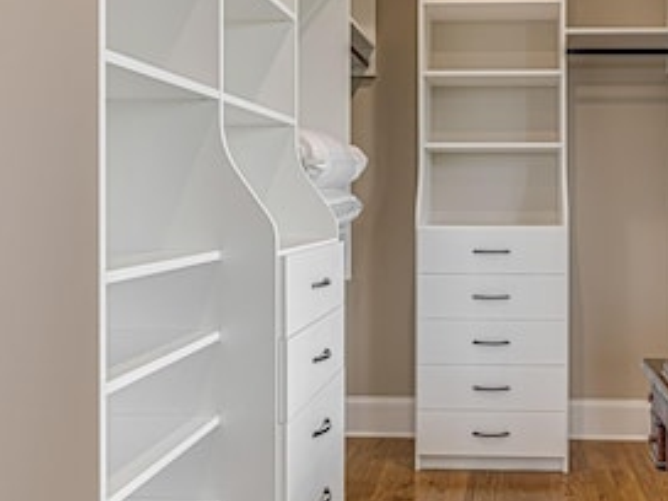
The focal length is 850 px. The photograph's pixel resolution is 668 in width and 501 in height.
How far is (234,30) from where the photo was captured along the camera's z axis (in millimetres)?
2476

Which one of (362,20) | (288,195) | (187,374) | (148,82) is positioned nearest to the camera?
(148,82)

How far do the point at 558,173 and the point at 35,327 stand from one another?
2783 mm

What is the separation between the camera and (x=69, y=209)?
1.40 metres

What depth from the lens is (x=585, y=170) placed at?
12.9 feet

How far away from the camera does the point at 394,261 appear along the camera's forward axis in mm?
4144

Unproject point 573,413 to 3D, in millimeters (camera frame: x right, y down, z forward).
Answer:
(1147, 782, 3994)

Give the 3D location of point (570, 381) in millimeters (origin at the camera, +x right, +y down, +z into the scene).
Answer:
(1140, 632, 4007)

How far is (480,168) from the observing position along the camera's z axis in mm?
3967

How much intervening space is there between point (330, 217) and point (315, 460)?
656 mm

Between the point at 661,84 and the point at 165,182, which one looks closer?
the point at 165,182

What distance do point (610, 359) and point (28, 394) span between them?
10.2 ft

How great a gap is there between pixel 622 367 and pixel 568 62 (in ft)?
4.85

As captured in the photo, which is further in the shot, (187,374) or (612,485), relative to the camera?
(612,485)

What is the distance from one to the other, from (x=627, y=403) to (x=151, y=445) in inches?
109

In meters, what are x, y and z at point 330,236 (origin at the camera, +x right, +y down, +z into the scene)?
(0.00, -0.04, 2.47)

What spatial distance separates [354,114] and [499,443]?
168cm

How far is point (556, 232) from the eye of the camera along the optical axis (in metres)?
3.42

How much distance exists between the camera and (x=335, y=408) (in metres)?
2.53

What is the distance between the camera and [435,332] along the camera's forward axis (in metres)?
3.57

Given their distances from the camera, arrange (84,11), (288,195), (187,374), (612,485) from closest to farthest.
(84,11) < (187,374) < (288,195) < (612,485)

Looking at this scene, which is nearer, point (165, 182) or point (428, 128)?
point (165, 182)

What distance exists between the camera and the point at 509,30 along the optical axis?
3.89 metres
